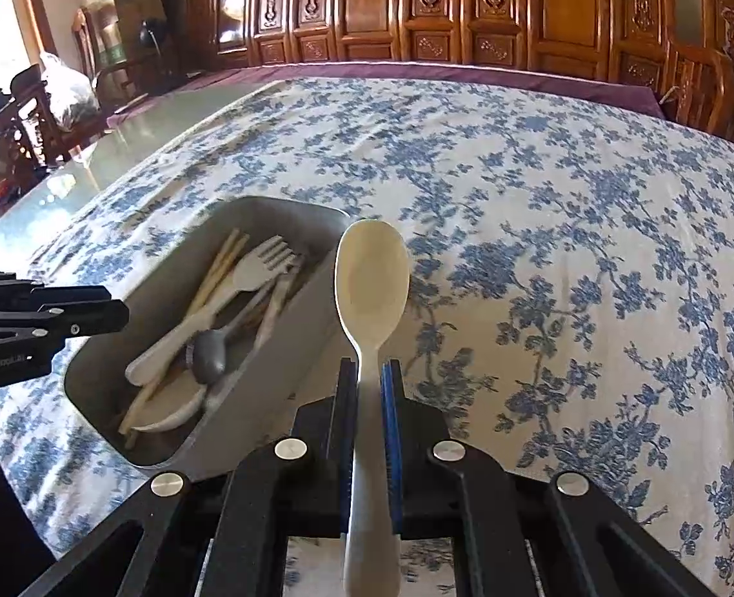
Q: How much distance separates the camera from point (131,32) (cm)?
A: 137 centimeters
Q: the depth at point (580,218) (cm)?
A: 32 centimeters
Q: the depth at point (383,27) (cm)?
A: 117 centimeters
Q: Point (282,457) closer than point (646,139)?
A: yes
Q: How far does point (646,139) sit from point (395,501) (cm)?
A: 59 centimeters
Q: Looking at this photo, would you say point (575,328) is nearer to the camera than point (395,501)?
A: no
Q: If I drew a straight line from point (131,32) to point (575,328), how long would it be (cm)?
A: 217 centimeters
Q: What distance separates point (383,27) from point (580,218) (cm)?
A: 124 centimeters
